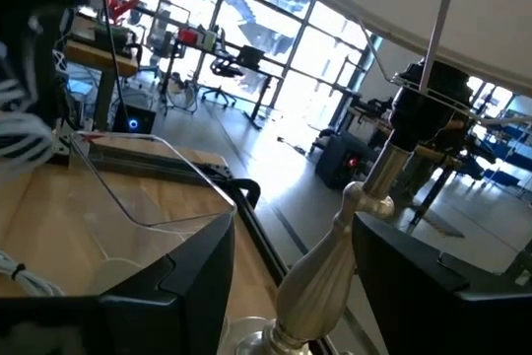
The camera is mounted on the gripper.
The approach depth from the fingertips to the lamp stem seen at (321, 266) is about 12 centimeters.
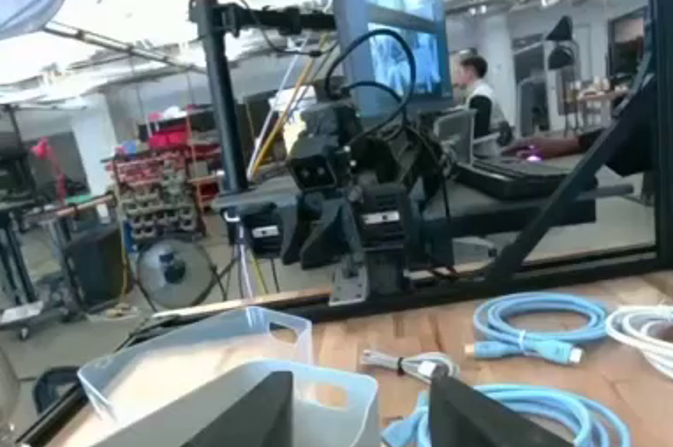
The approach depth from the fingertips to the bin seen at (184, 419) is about 27 centimeters.
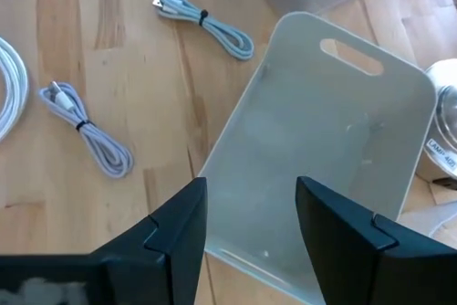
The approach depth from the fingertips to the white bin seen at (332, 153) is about 17 centimeters.
